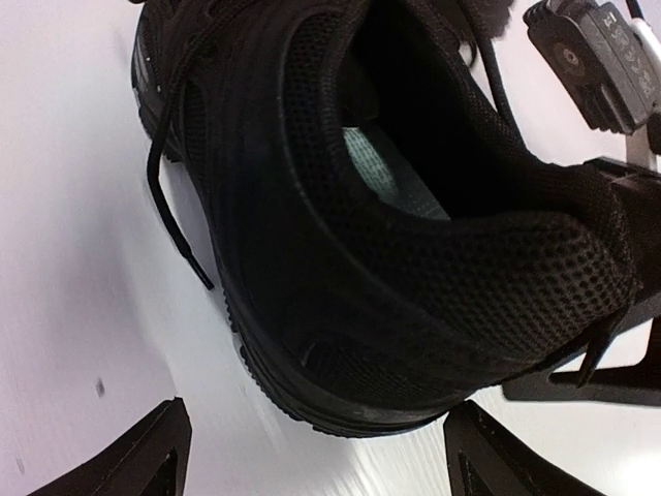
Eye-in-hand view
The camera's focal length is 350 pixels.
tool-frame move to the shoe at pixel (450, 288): 1.9 centimeters right; 5.9 centimeters up; 2.0 centimeters back
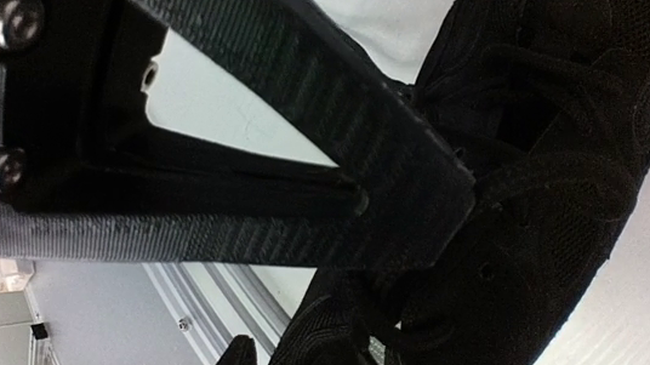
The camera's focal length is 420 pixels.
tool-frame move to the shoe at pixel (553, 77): 6.0 centimeters right; 5.8 centimeters up; 3.6 centimeters forward
